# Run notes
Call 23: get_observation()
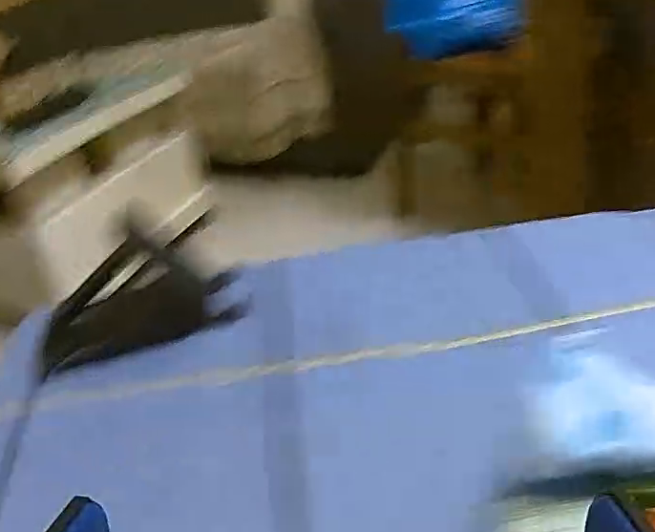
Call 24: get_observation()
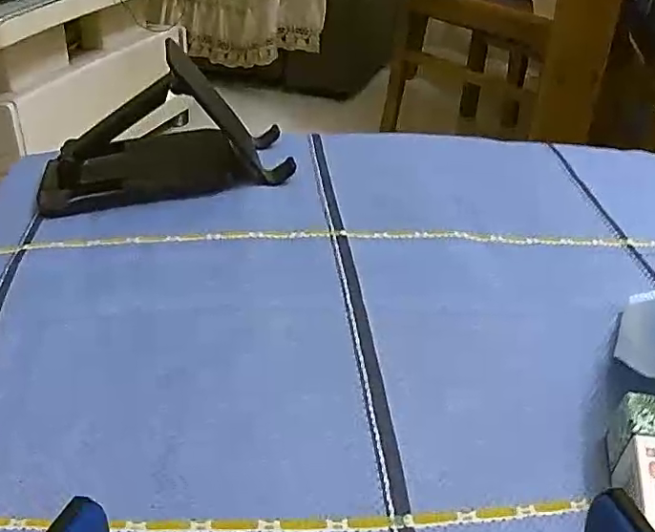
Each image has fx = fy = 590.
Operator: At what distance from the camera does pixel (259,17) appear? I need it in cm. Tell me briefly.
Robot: About 157 cm.
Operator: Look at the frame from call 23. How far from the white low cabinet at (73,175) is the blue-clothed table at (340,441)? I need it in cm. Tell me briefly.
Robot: About 118 cm.
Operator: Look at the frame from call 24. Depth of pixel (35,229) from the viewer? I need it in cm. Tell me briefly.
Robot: It's about 29 cm away.
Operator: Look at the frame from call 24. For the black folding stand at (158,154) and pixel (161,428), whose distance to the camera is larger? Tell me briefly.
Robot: The black folding stand at (158,154) is further.
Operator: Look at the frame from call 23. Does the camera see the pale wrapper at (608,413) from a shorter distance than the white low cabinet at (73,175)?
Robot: yes
